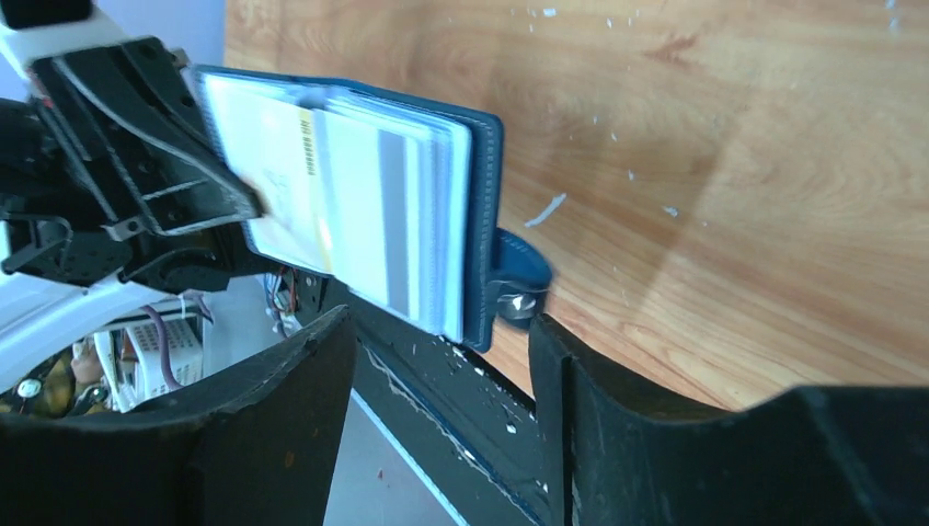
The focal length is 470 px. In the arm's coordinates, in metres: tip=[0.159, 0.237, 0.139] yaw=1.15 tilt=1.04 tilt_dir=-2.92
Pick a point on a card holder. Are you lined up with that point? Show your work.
Card holder: pixel (507, 276)
Where the gripper would land if it went straight down: (629, 275)
Error right in the image ~ -0.010 m
Error up in the image ~ 0.007 m
Image right, in the arm's axes = (cos(yaw), sin(yaw)) = (cos(1.15), sin(1.15)) = (0.408, 0.913)
Image up, in the arm's axes = (-sin(yaw), cos(yaw)) = (-0.913, 0.408)
Move = error right * image right + error up * image up = -0.010 * (0.408, 0.913) + 0.007 * (-0.913, 0.408) = (-0.010, -0.006) m
Target = tip + move = (0.159, 0.237) + (-0.010, -0.006) = (0.149, 0.231) m
Distance to move = sqrt((-0.010)**2 + (-0.006)**2) = 0.012 m
Lined up (within 0.02 m)? 0.012 < 0.02, so yes
